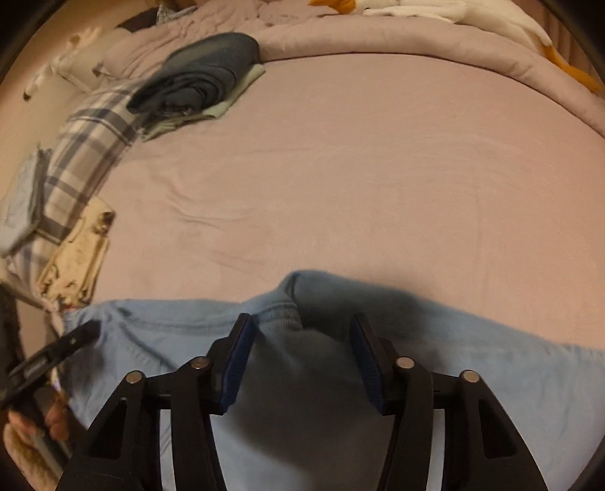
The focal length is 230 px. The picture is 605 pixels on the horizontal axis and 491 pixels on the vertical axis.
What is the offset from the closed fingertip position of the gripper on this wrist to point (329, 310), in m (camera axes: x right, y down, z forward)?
(0.015, -0.007, 0.003)

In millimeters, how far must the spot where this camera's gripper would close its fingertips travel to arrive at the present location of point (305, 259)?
55

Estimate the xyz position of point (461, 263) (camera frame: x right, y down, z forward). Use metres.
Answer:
(0.113, 0.004, 0.137)

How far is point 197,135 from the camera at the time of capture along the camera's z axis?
303mm

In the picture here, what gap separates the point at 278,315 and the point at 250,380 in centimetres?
4.5

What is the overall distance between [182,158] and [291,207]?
0.703ft

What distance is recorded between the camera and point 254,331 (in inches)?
4.74

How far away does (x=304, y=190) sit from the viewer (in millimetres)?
197

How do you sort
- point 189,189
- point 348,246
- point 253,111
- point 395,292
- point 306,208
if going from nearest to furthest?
point 395,292 < point 348,246 < point 306,208 < point 189,189 < point 253,111

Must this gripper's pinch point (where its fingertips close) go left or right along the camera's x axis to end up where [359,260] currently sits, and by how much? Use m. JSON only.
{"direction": "right", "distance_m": 0.039}

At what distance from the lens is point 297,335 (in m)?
0.122

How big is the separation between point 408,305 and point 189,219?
0.217 m

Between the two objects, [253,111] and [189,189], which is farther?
[253,111]

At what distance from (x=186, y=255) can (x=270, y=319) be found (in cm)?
12.5

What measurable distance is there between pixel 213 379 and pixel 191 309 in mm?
114

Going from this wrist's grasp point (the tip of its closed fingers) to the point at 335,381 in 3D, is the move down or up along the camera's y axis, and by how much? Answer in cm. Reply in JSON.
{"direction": "down", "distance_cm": 3.2}

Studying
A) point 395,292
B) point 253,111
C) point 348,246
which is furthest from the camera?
point 253,111

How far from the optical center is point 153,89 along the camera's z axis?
26.7 cm

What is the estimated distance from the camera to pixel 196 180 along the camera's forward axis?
0.249 metres

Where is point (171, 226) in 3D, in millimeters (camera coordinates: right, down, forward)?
(-143, -35, 229)

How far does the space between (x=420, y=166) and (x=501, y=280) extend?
11.9 centimetres

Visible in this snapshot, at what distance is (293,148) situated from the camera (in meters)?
0.225

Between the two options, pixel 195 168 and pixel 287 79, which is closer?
pixel 195 168

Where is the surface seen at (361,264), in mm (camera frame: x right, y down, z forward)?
(41, 4, 158)

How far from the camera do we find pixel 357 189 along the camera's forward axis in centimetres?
18.4

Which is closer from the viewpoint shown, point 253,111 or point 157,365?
point 157,365

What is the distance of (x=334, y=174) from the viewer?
7.73 inches
